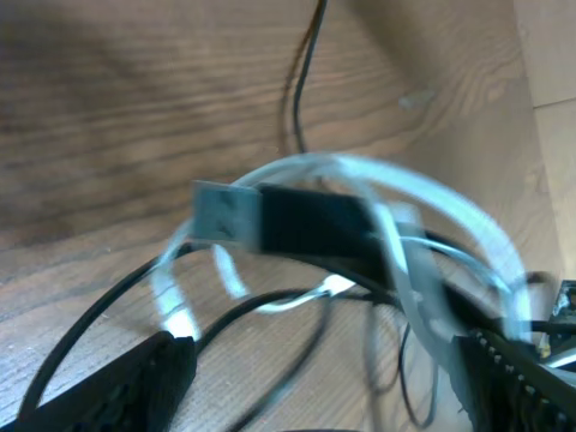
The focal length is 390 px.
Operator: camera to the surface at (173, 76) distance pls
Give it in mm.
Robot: about 229 mm
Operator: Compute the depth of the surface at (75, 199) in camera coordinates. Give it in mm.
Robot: about 191 mm
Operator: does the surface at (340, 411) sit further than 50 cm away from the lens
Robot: no
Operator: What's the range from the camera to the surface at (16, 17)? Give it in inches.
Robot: about 7.2 in
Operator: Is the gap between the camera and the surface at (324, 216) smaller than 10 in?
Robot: yes
